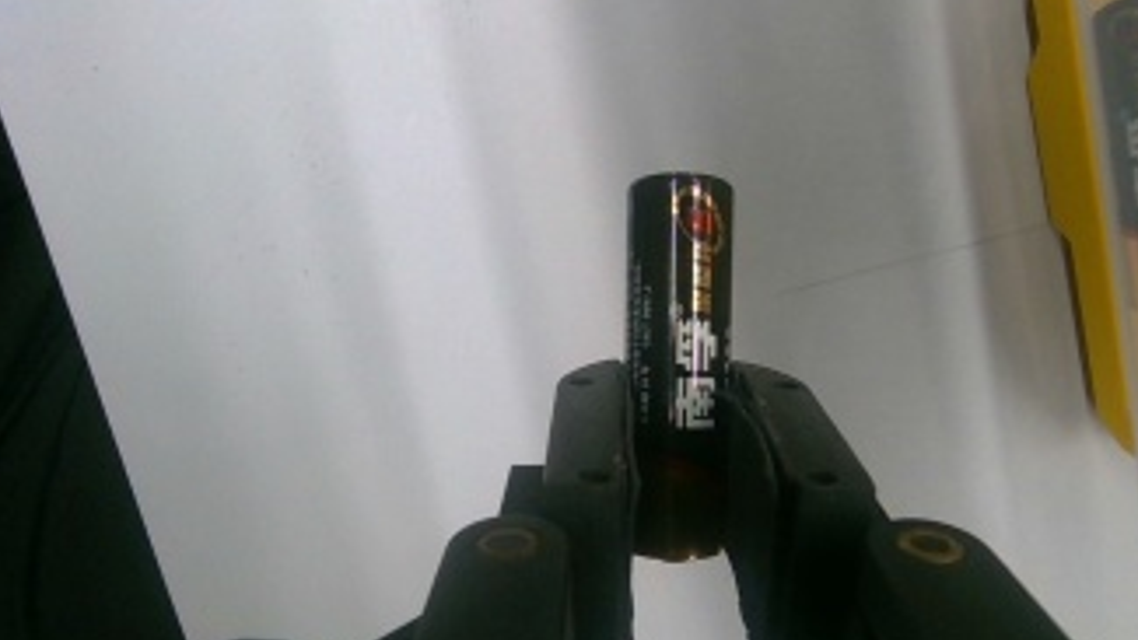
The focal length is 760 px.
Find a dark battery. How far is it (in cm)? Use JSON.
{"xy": [681, 204], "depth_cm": 8.0}
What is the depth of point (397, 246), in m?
0.232
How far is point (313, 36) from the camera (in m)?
0.221
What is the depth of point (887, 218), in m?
0.247
